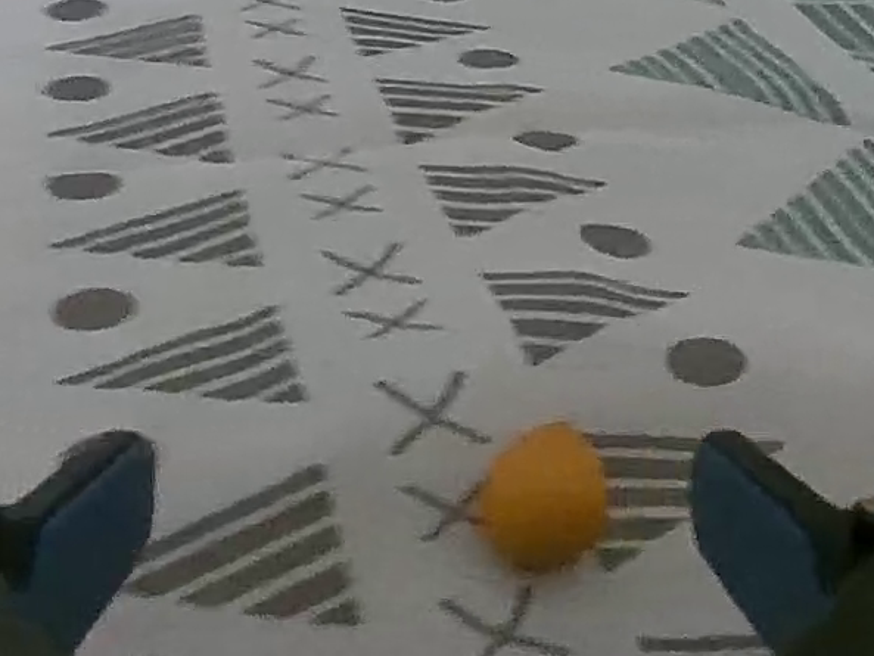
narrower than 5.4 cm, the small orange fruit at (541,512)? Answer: yes
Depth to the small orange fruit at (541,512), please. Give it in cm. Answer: 18.8 cm
